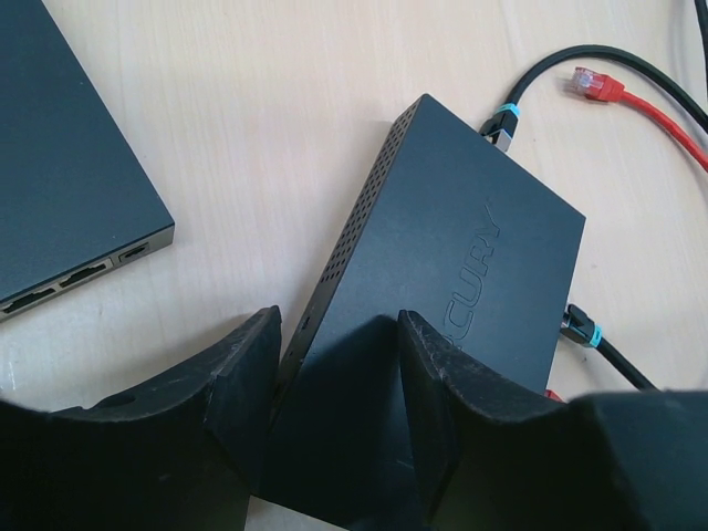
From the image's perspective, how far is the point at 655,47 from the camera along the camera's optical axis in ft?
1.013

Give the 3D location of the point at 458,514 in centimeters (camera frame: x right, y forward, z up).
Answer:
(1.7, 7.3, -4.1)

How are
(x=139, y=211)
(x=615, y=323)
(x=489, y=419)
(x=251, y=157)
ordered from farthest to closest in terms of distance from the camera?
1. (x=615, y=323)
2. (x=251, y=157)
3. (x=139, y=211)
4. (x=489, y=419)

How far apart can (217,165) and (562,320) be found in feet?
0.519

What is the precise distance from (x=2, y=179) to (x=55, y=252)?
23 mm

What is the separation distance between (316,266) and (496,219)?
7.3 cm

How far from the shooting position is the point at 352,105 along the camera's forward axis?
0.188 meters

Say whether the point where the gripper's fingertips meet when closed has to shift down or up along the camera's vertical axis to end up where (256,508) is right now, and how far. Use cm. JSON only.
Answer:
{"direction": "down", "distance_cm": 6.2}

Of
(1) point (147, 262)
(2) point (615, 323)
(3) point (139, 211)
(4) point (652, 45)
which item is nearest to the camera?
(3) point (139, 211)

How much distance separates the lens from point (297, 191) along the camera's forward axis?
0.170 m

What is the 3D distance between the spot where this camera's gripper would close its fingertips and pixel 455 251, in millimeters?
49

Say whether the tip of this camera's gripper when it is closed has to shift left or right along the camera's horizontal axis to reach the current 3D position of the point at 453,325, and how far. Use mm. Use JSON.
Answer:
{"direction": "right", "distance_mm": 40}

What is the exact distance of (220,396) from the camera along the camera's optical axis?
0.085 m

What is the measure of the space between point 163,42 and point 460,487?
6.83 inches

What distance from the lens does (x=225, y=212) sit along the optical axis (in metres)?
0.156

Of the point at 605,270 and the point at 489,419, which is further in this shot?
the point at 605,270

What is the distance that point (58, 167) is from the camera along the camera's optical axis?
0.380 ft

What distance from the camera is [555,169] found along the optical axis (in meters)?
0.236

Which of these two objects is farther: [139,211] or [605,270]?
[605,270]

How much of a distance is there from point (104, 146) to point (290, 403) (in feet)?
0.296

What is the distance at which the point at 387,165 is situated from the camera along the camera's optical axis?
0.161 m

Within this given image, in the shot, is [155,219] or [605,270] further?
[605,270]

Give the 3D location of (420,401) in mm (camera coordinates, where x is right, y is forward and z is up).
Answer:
(15, 102, -31)

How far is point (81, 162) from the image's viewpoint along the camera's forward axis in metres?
0.118

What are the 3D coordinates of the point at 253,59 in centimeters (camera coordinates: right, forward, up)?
(-4.2, 17.3, 8.5)

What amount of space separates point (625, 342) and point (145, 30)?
0.269 meters

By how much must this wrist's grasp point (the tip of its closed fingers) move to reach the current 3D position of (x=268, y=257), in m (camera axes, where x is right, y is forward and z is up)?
(-0.027, 0.011, 0.022)
